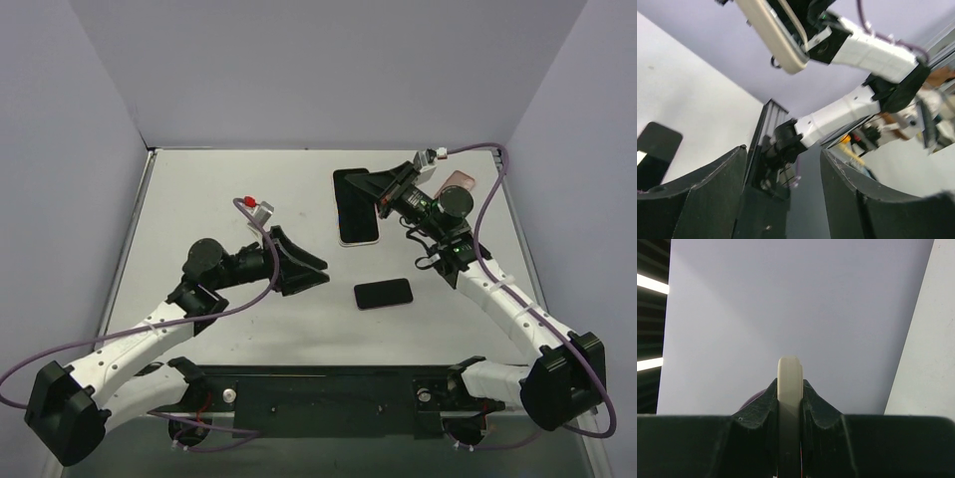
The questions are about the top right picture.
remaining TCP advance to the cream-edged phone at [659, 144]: 14.5cm
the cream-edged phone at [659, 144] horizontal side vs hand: Left
